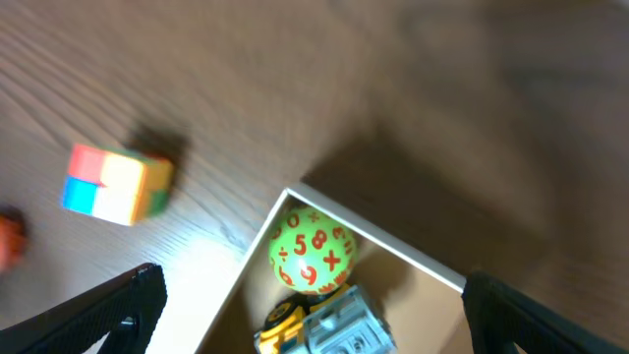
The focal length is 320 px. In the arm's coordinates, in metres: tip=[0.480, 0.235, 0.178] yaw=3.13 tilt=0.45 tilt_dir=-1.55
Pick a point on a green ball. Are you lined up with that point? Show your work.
Green ball: at (313, 247)
Going straight down, the gripper lands at: (315, 231)
Gap right in the image ≈ -0.001 m
Gap up in the image ≈ -0.010 m
Image right, in the arm's axes = (cos(yaw), sin(yaw)) = (cos(3.13), sin(3.13)) = (-1.000, 0.012)
Image up, in the arm's axes = (-sin(yaw), cos(yaw)) = (-0.012, -1.000)
Move = gap right × image right + gap up × image up = -0.001 × (-1.000, 0.012) + (-0.010) × (-0.012, -1.000) = (0.001, 0.010) m
Goal = tip + move = (0.480, 0.235) + (0.001, 0.010) = (0.481, 0.245) m
Distance to move = √(0.001² + 0.010²) = 0.010 m
Lined up (within 0.02 m)? 0.010 < 0.02, so yes
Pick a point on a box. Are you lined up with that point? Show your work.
Box: at (414, 286)
Going straight down, the gripper lands at: (315, 231)
Gap right in the image ≈ 0.086 m
Gap up in the image ≈ -0.058 m
Image right, in the arm's axes = (cos(yaw), sin(yaw)) = (cos(3.13), sin(3.13)) = (-1.000, 0.012)
Image up, in the arm's axes = (-sin(yaw), cos(yaw)) = (-0.012, -1.000)
Move = gap right × image right + gap up × image up = 0.086 × (-1.000, 0.012) + (-0.058) × (-0.012, -1.000) = (-0.085, 0.059) m
Goal = tip + move = (0.480, 0.235) + (-0.085, 0.059) = (0.395, 0.294) m
Distance to move = √((-0.085)² + 0.059²) = 0.103 m
Lined up (within 0.02 m)? 0.103 ≥ 0.02, so no
